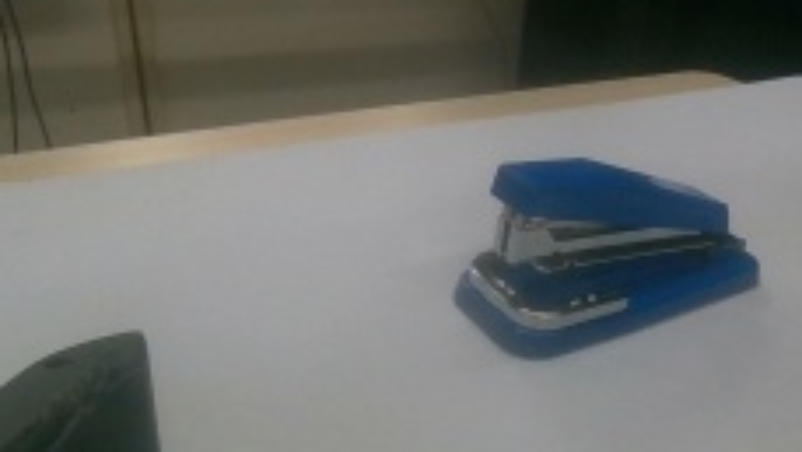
> How much is the width of the stapler at pixel (618,250) (centimetres)?
My estimate is 6.8cm.
> how long is the thing, the stapler at pixel (618,250)
Measure in centimetres.
Roughly 11.0cm at its longest.
